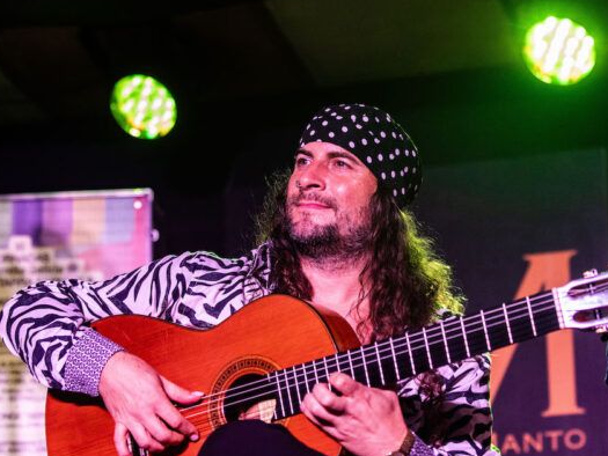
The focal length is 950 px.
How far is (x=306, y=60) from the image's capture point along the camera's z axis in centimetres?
476

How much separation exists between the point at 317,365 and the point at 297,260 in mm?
660

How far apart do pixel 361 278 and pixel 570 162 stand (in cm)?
202

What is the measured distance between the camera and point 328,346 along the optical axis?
227 centimetres

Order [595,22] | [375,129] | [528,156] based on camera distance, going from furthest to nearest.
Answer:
[528,156]
[595,22]
[375,129]

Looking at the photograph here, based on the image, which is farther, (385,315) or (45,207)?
(45,207)

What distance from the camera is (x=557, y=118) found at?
458 cm

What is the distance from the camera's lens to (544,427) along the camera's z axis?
4275 mm

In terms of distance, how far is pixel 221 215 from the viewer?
4988 mm

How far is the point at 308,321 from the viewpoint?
2.32 metres

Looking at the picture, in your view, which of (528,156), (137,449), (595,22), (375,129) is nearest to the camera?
(137,449)

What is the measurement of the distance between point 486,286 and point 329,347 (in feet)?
7.60

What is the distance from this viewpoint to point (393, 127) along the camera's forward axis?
3.00 meters

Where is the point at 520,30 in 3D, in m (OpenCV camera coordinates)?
(0.89, -0.81, 3.87)

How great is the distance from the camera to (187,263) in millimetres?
2861

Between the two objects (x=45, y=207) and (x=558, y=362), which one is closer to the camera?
(x=558, y=362)

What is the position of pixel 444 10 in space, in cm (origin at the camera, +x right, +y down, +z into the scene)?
(62, -96, 420)

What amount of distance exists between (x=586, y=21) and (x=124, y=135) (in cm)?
260

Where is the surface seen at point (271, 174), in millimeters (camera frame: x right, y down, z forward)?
(-167, -277, 4895)

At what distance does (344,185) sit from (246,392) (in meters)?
0.78

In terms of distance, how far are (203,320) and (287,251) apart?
335mm

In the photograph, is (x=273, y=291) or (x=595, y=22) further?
(x=595, y=22)

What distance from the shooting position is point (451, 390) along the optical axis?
8.42ft
